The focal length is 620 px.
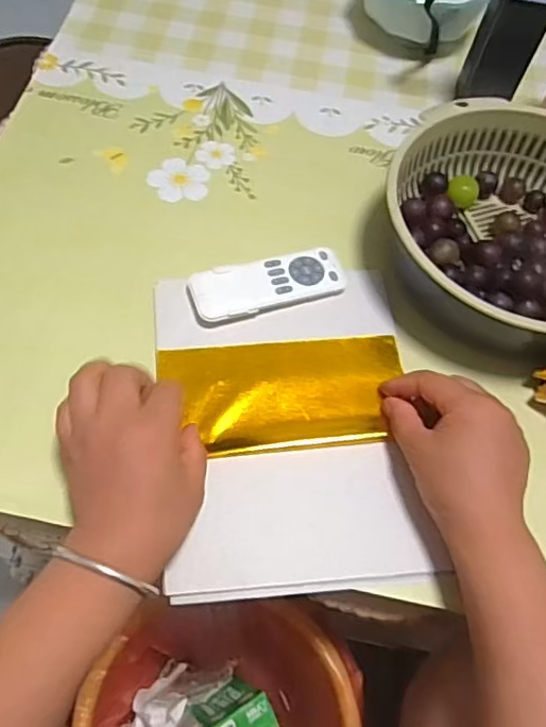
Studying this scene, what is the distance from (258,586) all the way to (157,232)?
30.5 cm

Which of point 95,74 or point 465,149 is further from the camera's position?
point 95,74

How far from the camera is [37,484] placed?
1.485 ft

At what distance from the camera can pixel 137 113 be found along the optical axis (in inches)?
23.90

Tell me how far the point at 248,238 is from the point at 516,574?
13.29 inches

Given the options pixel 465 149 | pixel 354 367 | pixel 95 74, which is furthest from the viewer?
pixel 95 74

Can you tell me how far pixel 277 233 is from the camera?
1.831ft

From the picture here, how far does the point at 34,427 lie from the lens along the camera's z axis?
463 mm

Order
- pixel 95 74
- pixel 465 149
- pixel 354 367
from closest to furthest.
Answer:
pixel 354 367
pixel 465 149
pixel 95 74

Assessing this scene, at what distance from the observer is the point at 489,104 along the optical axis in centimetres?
53.9

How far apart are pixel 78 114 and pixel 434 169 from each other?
1.145ft

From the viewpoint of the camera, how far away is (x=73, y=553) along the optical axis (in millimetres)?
372

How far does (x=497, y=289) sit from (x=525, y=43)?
0.798 feet

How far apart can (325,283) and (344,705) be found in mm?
385

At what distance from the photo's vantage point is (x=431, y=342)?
0.527 metres

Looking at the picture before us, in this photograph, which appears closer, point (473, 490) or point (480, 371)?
point (473, 490)

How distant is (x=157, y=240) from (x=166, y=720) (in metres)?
0.514

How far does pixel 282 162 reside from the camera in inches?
23.31

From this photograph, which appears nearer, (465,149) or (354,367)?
(354,367)

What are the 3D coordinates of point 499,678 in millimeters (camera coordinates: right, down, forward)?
(124, 173, 358)

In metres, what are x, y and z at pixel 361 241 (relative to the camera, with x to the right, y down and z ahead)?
(0.079, -0.109, 0.555)

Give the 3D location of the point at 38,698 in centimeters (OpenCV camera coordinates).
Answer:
(-12.4, 17.7, 33.2)

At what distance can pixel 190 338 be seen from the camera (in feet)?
1.594
